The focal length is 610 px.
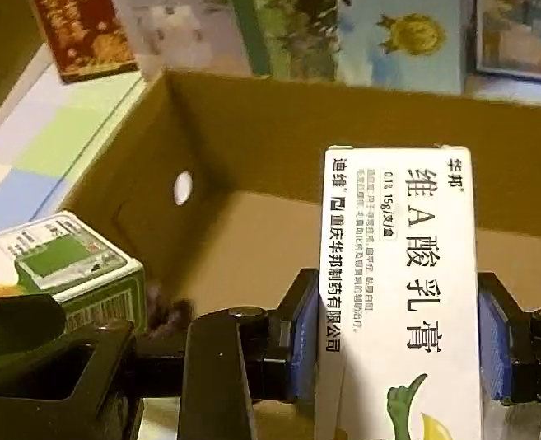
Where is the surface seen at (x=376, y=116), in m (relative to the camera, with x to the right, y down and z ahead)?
(0.067, -0.065, 0.383)

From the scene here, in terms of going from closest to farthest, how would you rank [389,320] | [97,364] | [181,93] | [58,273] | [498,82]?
[97,364] < [389,320] < [58,273] < [181,93] < [498,82]

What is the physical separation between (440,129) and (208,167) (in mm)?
204

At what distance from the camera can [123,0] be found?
21.98 inches

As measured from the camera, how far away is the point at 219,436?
6.8 centimetres

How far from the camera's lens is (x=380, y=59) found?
520 millimetres

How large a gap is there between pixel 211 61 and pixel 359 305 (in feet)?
1.63

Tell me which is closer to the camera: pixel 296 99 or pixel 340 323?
pixel 340 323

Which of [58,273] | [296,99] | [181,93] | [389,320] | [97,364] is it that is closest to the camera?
[97,364]

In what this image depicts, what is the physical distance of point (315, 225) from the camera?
474 millimetres

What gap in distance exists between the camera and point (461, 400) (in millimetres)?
113

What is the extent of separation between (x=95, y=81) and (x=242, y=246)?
309 millimetres

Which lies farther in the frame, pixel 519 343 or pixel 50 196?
pixel 50 196

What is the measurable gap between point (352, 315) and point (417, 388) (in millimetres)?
20

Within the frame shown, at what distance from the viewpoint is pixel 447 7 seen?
1.497 ft

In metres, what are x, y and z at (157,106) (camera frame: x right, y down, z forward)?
(-0.081, -0.078, 0.429)

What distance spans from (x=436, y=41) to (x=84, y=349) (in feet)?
1.51

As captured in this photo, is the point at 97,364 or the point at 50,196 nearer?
the point at 97,364

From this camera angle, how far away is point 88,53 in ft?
2.10

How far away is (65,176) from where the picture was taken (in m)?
0.58

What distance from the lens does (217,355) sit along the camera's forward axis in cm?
8.7

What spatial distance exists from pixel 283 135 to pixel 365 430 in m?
0.34

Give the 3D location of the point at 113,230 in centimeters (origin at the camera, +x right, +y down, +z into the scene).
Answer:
(-10.6, 0.9, 40.8)
